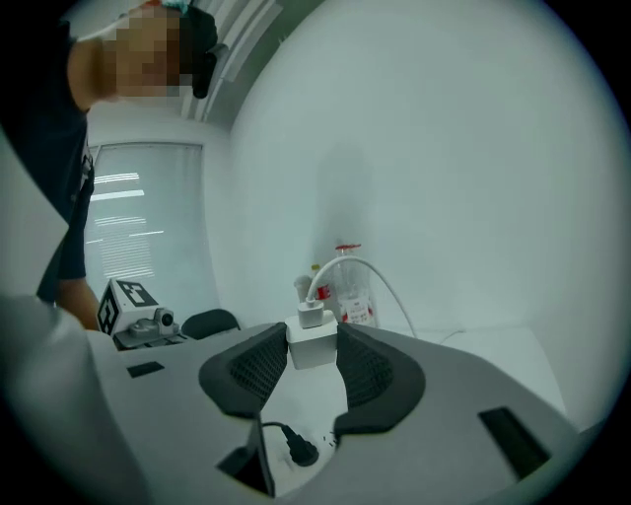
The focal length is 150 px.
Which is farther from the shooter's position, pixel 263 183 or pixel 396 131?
pixel 263 183

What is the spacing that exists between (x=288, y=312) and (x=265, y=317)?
0.274 m

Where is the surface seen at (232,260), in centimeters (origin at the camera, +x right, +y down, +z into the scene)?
(-74.0, 9.6, 122.6)

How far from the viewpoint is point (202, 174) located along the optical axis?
112.8 centimetres

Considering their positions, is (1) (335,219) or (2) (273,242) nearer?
(1) (335,219)

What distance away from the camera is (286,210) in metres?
0.675

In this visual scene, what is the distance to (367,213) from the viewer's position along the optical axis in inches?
16.67

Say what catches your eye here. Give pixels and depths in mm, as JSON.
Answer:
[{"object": "charger", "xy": [314, 343], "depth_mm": 101}]

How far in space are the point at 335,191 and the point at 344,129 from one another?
0.221 meters

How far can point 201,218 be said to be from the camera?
3.635 feet

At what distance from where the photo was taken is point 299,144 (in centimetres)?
57.1

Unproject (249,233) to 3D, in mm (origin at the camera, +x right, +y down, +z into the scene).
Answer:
(-444, -115, 961)

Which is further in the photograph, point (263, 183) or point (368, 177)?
point (263, 183)

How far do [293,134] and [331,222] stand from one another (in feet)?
1.558

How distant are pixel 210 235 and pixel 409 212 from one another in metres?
1.393

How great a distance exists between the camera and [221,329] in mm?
977

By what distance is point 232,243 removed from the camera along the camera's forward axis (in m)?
1.229

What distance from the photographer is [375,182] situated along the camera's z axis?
15.37 inches
